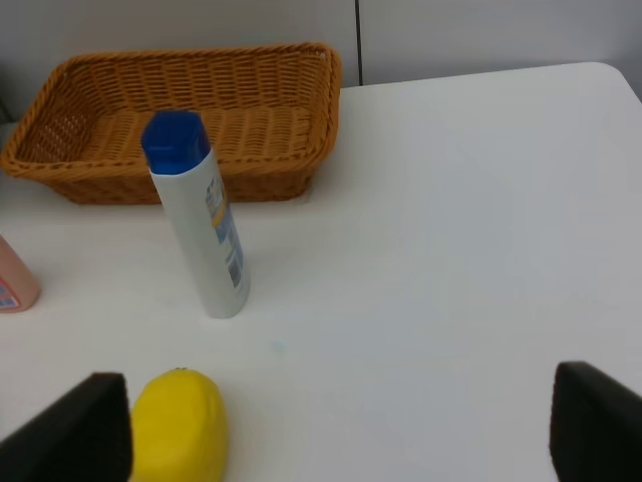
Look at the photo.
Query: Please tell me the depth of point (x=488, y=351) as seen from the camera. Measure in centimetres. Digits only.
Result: 42.8
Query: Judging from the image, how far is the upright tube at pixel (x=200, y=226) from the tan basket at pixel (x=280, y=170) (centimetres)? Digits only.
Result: 12.1
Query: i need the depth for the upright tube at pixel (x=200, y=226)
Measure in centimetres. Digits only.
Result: 39.6
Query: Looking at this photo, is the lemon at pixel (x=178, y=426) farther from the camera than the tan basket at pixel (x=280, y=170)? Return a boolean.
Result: false
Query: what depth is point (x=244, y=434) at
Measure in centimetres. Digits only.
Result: 40.6
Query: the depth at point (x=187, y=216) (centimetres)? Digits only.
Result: 38.8
